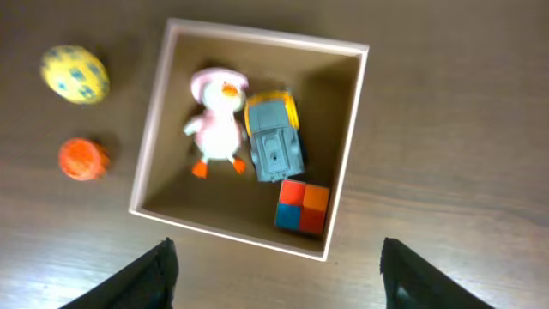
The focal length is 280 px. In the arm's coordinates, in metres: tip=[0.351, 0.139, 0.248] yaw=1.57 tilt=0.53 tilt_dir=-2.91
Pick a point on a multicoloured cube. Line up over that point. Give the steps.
Multicoloured cube: at (304, 198)
Where the gripper would land: (298, 202)
Offset right in the picture ≈ 0.007 m
Offset up in the picture ≈ 0.004 m
Picture right, in the arm's axes = (cos(yaw), sin(yaw)) = (cos(1.57), sin(1.57)) = (0.001, 1.000)
Picture up, in the arm's axes = (-sin(yaw), cos(yaw)) = (-1.000, 0.001)
Move = offset right * picture right + offset up * picture up = 0.007 * (0.001, 1.000) + 0.004 * (-1.000, 0.001) = (-0.004, 0.007) m
New position = tip + move = (0.351, 0.139) + (-0.004, 0.007) = (0.347, 0.146) m
Distance to move = sqrt((-0.004)^2 + 0.007^2) = 0.008 m
Lined up before moving (within 0.02 m)? 0.008 < 0.02, so yes
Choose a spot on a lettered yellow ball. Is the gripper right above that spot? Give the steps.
Lettered yellow ball: at (75, 75)
Where the gripper would land: (298, 202)
Offset right in the picture ≈ -0.268 m
Offset up in the picture ≈ 0.146 m
Picture right, in the arm's axes = (cos(yaw), sin(yaw)) = (cos(1.57), sin(1.57)) = (0.001, 1.000)
Picture up, in the arm's axes = (-sin(yaw), cos(yaw)) = (-1.000, 0.001)
Move = offset right * picture right + offset up * picture up = -0.268 * (0.001, 1.000) + 0.146 * (-1.000, 0.001) = (-0.146, -0.268) m
New position = tip + move = (0.351, 0.139) + (-0.146, -0.268) = (0.205, -0.129) m
Distance to move = sqrt((-0.146)^2 + (-0.268)^2) = 0.305 m
Lined up (within 0.02 m)? 0.305 >= 0.02, so no
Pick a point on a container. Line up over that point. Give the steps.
Container: at (221, 205)
Where the gripper would land: (298, 202)
Offset right in the picture ≈ -0.099 m
Offset up in the picture ≈ -0.011 m
Picture right, in the arm's axes = (cos(yaw), sin(yaw)) = (cos(1.57), sin(1.57)) = (0.001, 1.000)
Picture up, in the arm's axes = (-sin(yaw), cos(yaw)) = (-1.000, 0.001)
Move = offset right * picture right + offset up * picture up = -0.099 * (0.001, 1.000) + (-0.011) * (-1.000, 0.001) = (0.011, -0.099) m
New position = tip + move = (0.351, 0.139) + (0.011, -0.099) = (0.362, 0.040) m
Distance to move = sqrt(0.011^2 + (-0.099)^2) = 0.100 m
Lined up before moving (within 0.02 m)? 0.100 >= 0.02, so no
